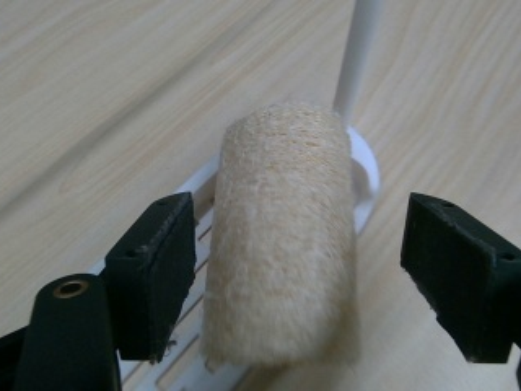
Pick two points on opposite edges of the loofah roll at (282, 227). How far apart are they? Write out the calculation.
Real size: about 7.7 cm
Opposite edges: (276, 363), (288, 103)
Apparent size = sqrt((288 - 276)^2 + (363 - 103)^2) = 260 px
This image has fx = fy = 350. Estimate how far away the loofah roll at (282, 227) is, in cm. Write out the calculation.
Distance from the camera = focal length * real size / apparent size = 350 * 7.7 / 260 = 10.4 cm
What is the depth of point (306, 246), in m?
0.096
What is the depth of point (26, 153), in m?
0.170
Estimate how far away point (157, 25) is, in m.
0.208
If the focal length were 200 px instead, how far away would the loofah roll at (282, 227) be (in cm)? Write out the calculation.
Distance from the camera = focal length * real size / apparent size = 200 * 7.7 / 260 = 5.9 cm
